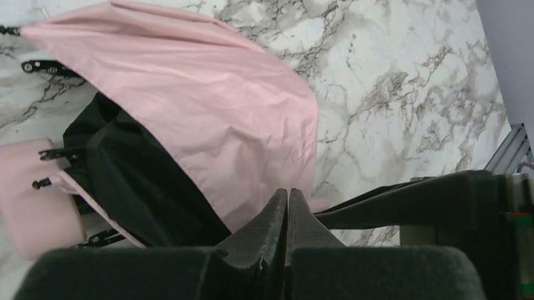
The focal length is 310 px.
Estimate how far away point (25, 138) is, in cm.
16.1
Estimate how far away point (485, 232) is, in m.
0.112
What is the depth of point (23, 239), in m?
0.130
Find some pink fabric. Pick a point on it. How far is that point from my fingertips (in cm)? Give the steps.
Where the fingertips would meet: pixel (289, 195), depth ≈ 14.9 cm
Pink fabric: pixel (220, 101), depth ≈ 15.5 cm
Ahead = object depth - fingertip depth = 15.5 - 14.9 = 0.6 cm
Right of the fingertips ≈ -3.5 cm
Down from the fingertips ≈ -4.7 cm
Distance = √(ahead² + right² + down²) = √(0.6² + (-3.5)² + (-4.7)²) = 5.9 cm
